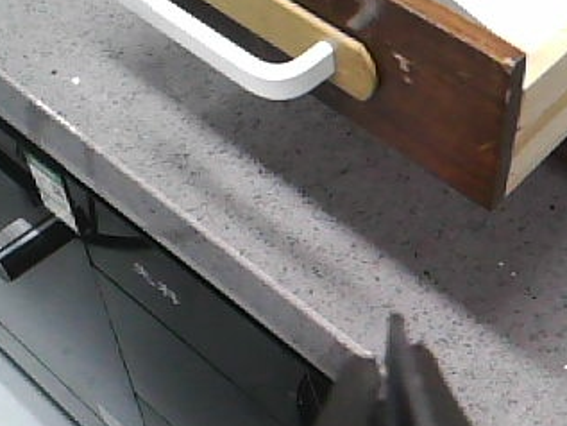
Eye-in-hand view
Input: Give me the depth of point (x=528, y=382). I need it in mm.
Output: 406 millimeters
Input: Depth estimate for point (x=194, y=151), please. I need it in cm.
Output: 51.0 centimeters
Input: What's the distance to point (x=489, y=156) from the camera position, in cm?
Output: 31.6 centimeters
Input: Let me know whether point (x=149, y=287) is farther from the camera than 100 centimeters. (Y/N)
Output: N
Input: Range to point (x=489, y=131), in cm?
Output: 30.8 centimeters
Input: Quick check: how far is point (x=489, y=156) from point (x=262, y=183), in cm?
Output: 19.7 centimeters
